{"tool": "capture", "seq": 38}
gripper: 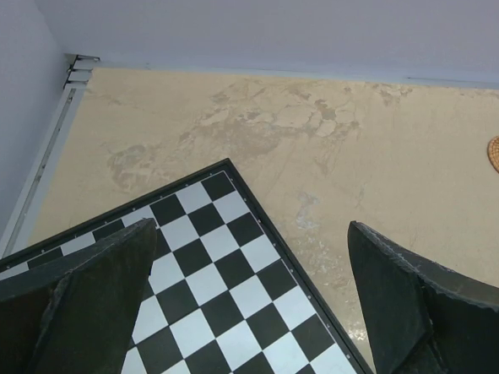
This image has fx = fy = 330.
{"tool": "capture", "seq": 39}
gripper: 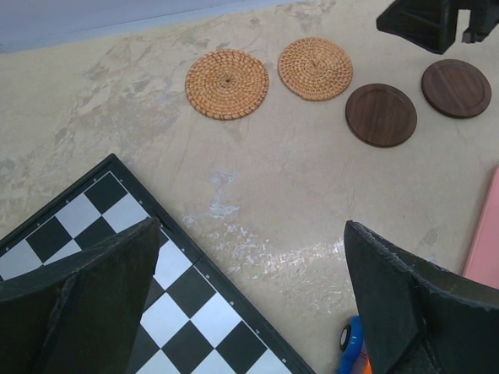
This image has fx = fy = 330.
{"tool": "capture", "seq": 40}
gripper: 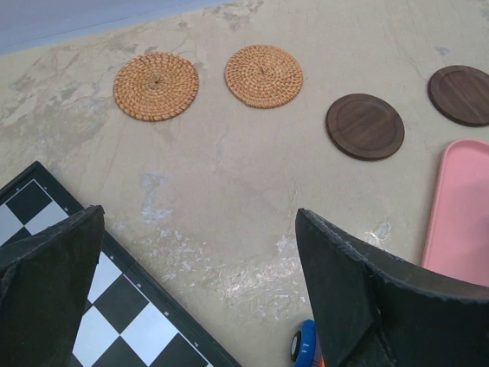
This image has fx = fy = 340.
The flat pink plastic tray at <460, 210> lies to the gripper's right.
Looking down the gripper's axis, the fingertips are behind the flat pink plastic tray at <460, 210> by 11.1 centimeters.
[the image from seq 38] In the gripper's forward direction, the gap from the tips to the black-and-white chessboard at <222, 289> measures 6.7 centimeters.
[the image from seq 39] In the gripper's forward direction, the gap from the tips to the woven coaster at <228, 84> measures 28.9 centimeters.
